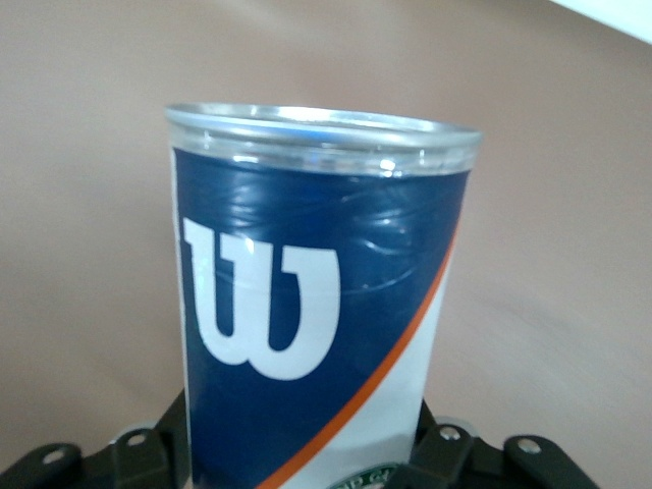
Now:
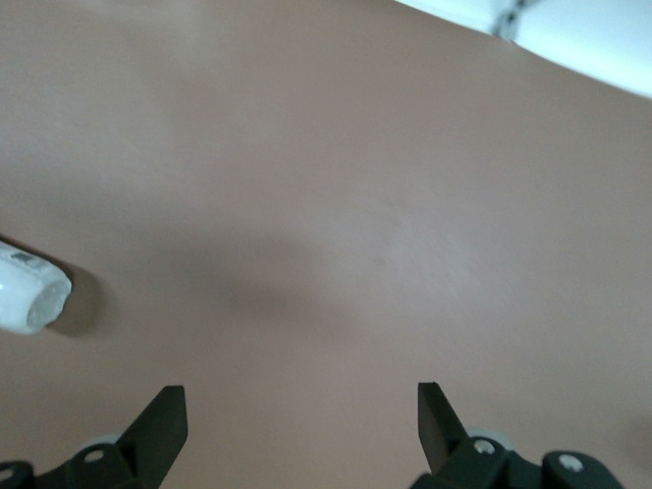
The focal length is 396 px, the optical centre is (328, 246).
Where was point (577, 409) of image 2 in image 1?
out of view
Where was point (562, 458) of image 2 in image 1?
on the gripper
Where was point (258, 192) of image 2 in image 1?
[458, 315]
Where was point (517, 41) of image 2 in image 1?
out of view
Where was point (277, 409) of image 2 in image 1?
out of view
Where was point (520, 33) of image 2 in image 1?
out of view
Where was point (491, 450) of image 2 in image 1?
on the gripper
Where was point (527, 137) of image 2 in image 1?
out of view
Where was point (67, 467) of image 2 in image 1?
on the gripper
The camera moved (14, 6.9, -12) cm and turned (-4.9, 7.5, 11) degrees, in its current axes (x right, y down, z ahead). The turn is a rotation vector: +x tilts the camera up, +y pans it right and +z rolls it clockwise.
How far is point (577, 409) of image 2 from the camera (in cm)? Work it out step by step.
In image 1: out of view, so can't triangulate
Depth by eye ≈ 44.0 cm
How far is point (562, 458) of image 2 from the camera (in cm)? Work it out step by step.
In image 1: it moves with the camera, so can't triangulate
Depth by eye ≈ 9.7 cm
